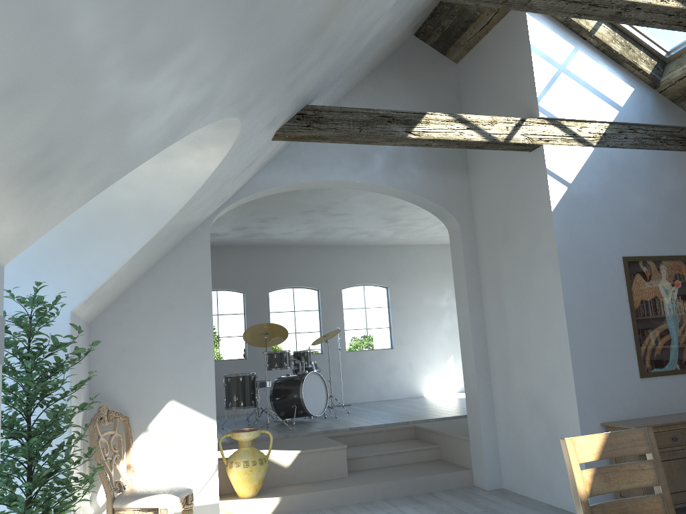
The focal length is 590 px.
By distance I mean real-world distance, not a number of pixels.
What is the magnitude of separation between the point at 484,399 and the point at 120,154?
188 inches

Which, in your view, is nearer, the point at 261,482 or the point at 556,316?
the point at 556,316

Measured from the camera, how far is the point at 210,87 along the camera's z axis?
2.32 meters

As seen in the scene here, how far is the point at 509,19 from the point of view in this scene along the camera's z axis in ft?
18.4

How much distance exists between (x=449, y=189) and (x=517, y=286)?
4.31 ft

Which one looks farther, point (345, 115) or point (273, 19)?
point (345, 115)

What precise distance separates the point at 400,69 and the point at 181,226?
10.2 ft

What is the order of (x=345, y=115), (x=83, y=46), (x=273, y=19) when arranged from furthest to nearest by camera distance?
1. (x=345, y=115)
2. (x=273, y=19)
3. (x=83, y=46)

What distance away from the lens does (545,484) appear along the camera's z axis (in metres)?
5.21

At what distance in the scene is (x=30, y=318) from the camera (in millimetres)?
3238

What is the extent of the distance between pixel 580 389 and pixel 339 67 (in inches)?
126

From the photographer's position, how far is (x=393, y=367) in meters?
11.2

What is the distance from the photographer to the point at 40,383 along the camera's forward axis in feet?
10.6

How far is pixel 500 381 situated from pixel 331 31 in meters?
3.95

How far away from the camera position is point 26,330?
3.11 metres

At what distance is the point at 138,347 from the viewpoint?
508 centimetres

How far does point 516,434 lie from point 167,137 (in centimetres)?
453

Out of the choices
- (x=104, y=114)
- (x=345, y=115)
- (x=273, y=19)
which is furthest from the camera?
(x=345, y=115)

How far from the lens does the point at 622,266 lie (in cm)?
519

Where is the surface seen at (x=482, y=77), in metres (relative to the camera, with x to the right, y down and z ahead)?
(1.43, -1.83, 6.08)

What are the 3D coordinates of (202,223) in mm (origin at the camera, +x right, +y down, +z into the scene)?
(-1280, -309, 5420)

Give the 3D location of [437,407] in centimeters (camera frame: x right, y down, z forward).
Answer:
(142, 228, 897)

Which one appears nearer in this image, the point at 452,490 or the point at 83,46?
the point at 83,46
